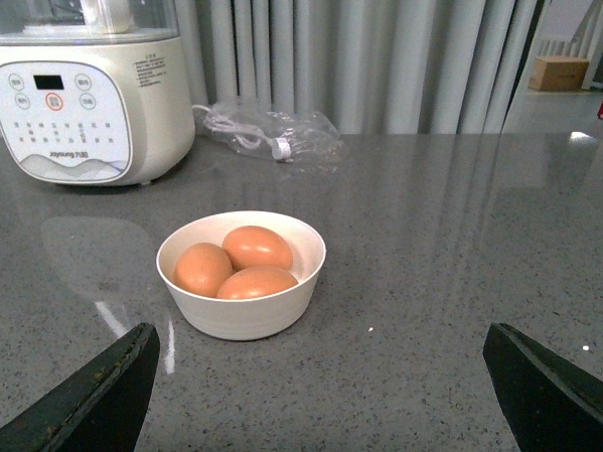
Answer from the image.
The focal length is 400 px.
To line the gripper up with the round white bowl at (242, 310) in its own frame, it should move 32mm left and 85mm down.
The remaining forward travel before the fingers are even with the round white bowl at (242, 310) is 113mm.
